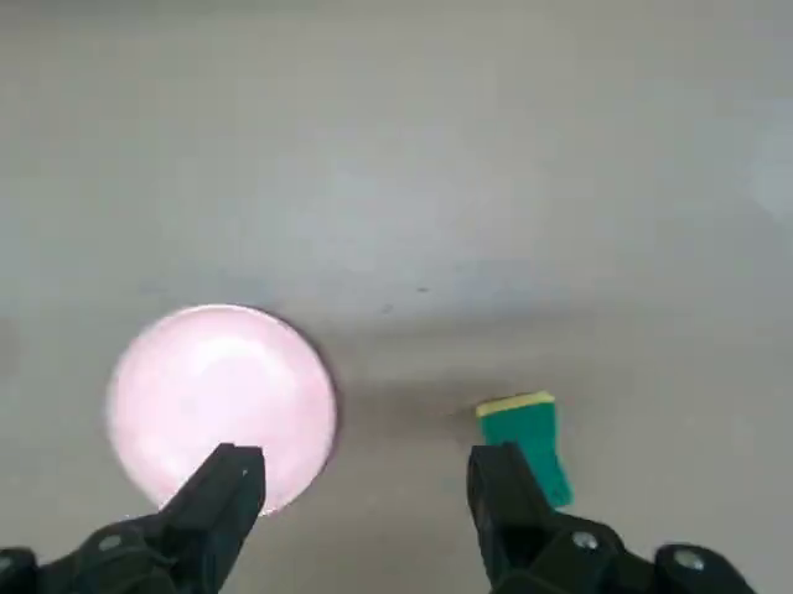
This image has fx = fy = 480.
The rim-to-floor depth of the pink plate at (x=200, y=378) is 2 centimeters.
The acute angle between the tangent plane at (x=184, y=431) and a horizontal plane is 3 degrees.
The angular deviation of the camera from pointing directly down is 3 degrees.
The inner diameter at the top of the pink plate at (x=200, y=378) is 19 centimeters.
